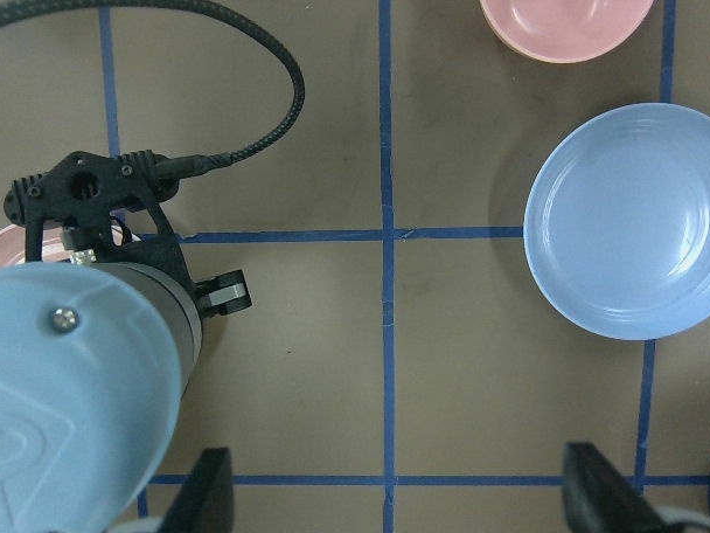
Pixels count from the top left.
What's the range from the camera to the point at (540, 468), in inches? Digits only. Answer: 20.4
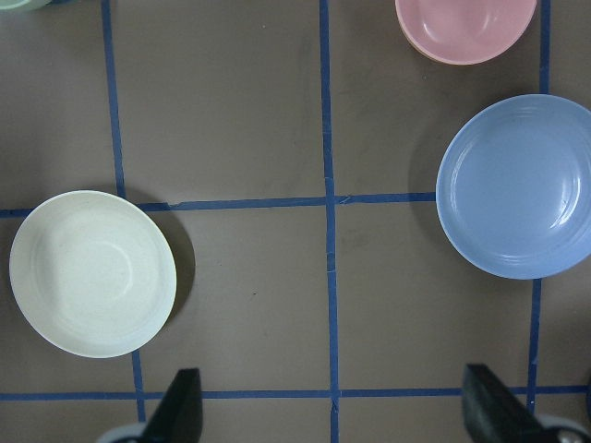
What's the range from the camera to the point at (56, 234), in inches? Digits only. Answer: 20.0
